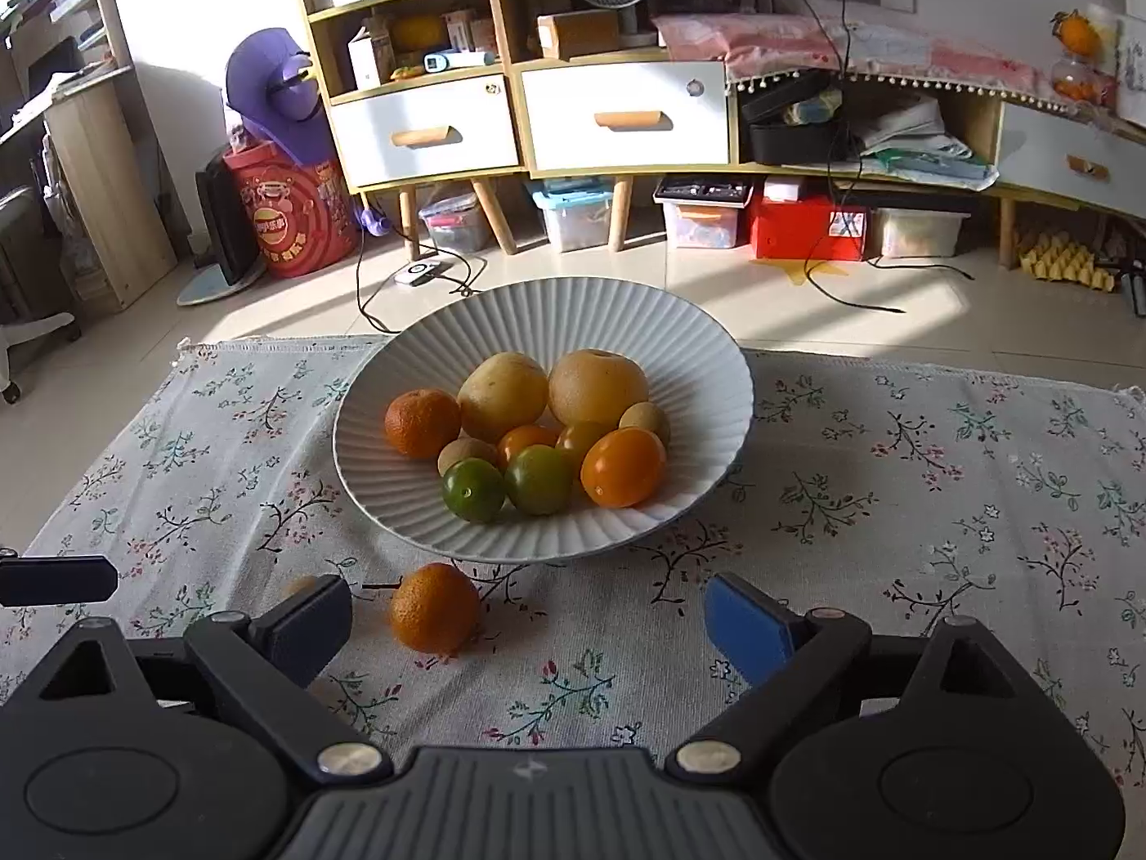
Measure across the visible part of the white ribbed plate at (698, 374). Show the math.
Physical size ~ 20.2 cm
Edges: (337, 465), (750, 376)
Size in pixels = sqrt((750 - 337)**2 + (465 - 376)**2) = 422 px
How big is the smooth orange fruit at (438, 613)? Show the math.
Physical size ~ 3.4 cm
Edges: (401, 583), (468, 638)
Size in pixels = sqrt((468 - 401)**2 + (638 - 583)**2) = 87 px
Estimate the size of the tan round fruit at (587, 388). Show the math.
Physical size ~ 4.6 cm
Edges: (549, 387), (646, 390)
Size in pixels = sqrt((646 - 549)**2 + (390 - 387)**2) = 97 px
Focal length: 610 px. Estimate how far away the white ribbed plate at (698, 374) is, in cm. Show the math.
Distance = focal length * physical size / size in pixels = 610 * 20.2 / 422 = 29.2 cm
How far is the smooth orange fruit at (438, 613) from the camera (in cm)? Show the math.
Distance = focal length * physical size / size in pixels = 610 * 3.4 / 87 = 23.8 cm
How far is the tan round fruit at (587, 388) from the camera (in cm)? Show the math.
Distance = focal length * physical size / size in pixels = 610 * 4.6 / 97 = 28.9 cm
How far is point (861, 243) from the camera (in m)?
1.011
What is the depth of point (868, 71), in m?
0.780
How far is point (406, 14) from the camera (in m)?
1.009
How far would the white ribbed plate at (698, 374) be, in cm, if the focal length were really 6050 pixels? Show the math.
Distance = focal length * physical size / size in pixels = 6050 * 20.2 / 422 = 289.6 cm
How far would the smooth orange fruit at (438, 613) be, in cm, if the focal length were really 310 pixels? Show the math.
Distance = focal length * physical size / size in pixels = 310 * 3.4 / 87 = 12.1 cm
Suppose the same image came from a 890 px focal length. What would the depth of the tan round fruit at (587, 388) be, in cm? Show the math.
Distance = focal length * physical size / size in pixels = 890 * 4.6 / 97 = 42.2 cm
